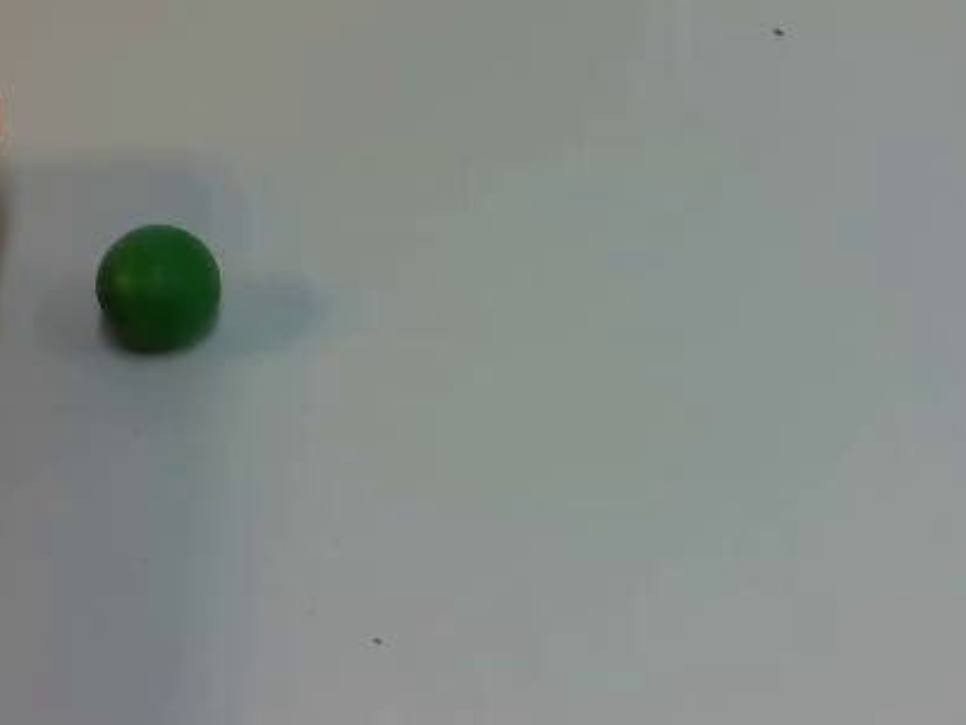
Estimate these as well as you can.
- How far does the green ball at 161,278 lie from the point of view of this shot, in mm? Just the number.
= 519
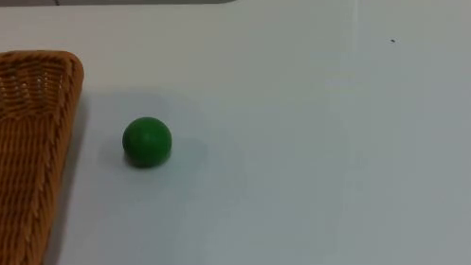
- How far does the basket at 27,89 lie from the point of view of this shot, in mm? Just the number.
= 580
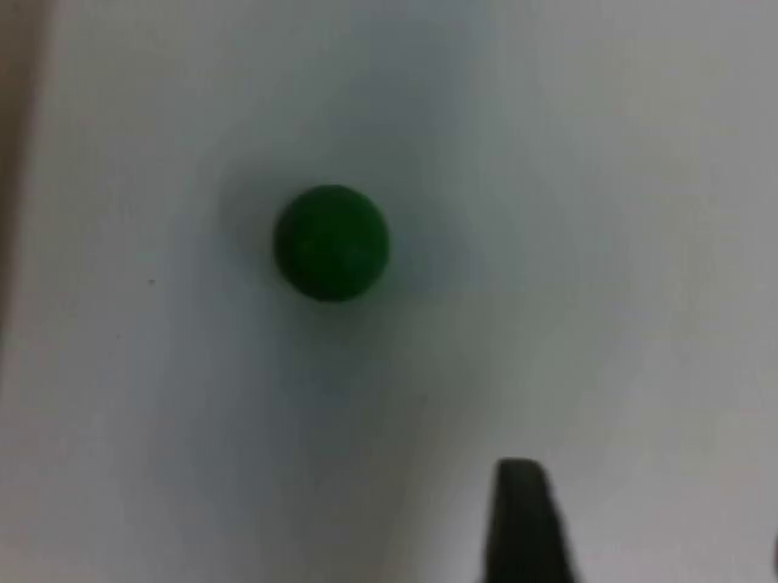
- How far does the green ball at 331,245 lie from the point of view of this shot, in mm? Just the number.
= 270
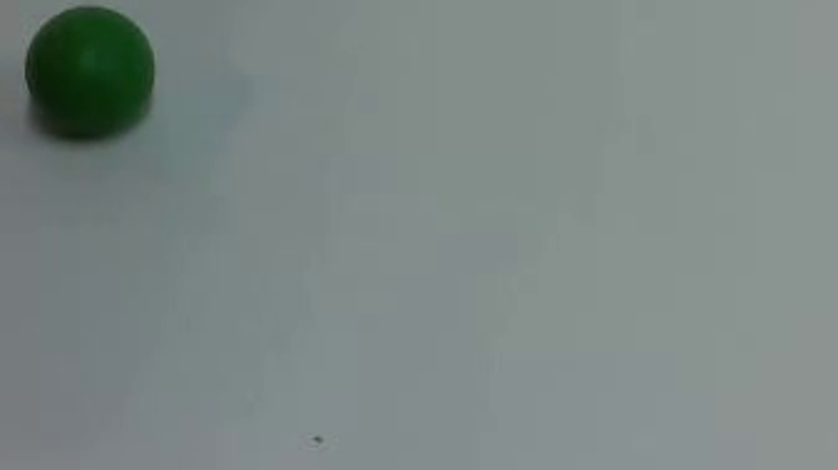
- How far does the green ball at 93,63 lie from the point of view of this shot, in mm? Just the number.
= 519
